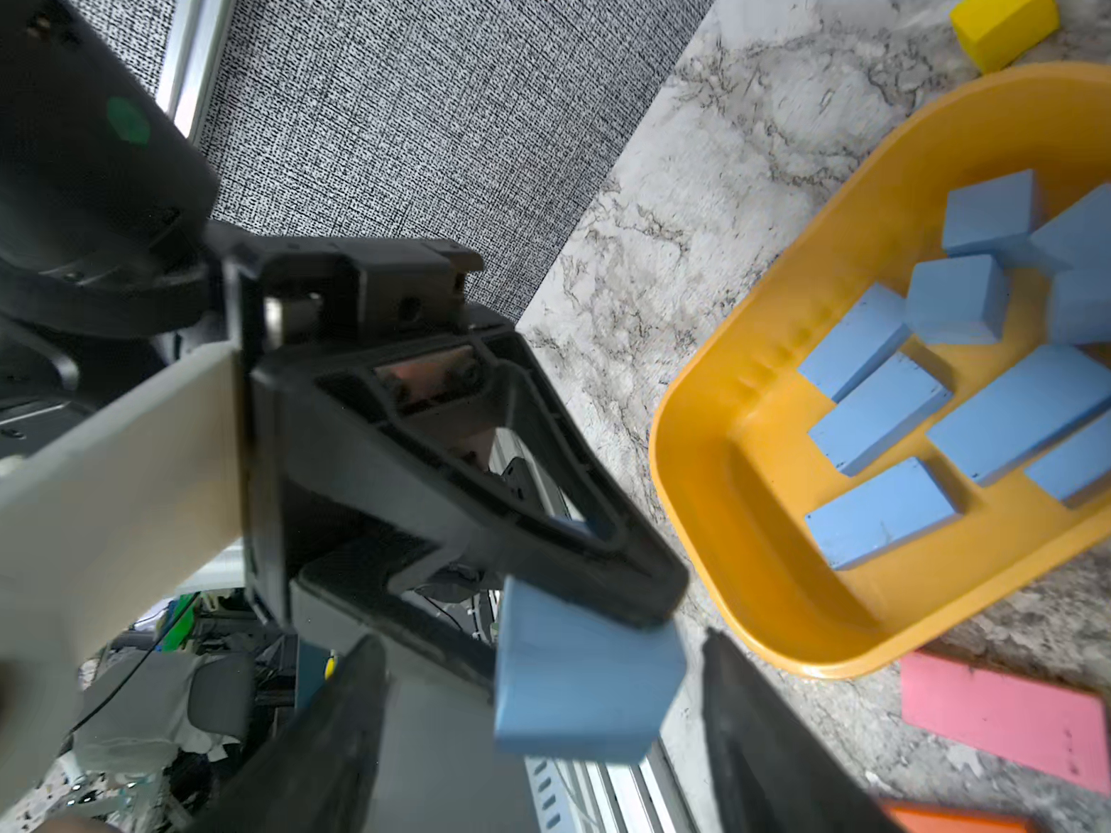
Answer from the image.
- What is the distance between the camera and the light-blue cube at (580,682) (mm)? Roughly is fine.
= 87
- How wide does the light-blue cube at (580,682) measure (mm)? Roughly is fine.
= 33
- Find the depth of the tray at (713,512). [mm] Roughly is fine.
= 290
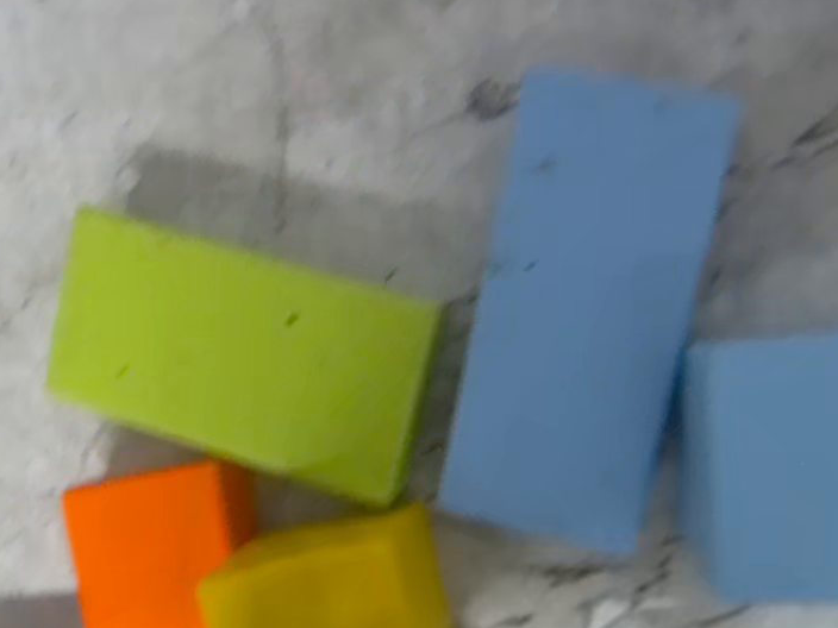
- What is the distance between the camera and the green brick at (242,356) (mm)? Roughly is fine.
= 125
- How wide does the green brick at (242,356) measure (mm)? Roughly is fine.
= 30
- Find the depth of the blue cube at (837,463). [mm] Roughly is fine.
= 94
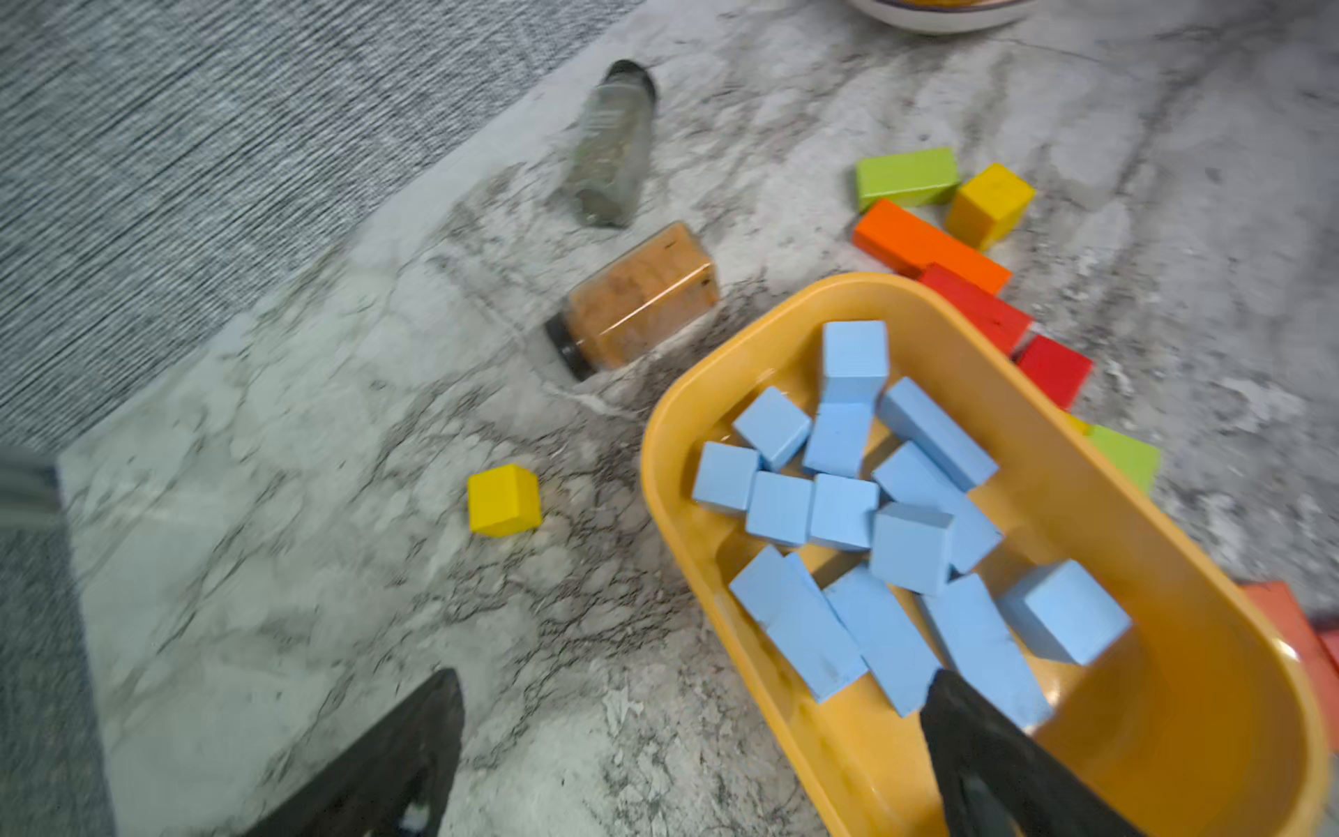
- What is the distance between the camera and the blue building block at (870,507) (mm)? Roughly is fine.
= 226
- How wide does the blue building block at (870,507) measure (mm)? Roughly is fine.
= 28
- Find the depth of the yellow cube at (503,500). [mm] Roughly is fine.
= 259
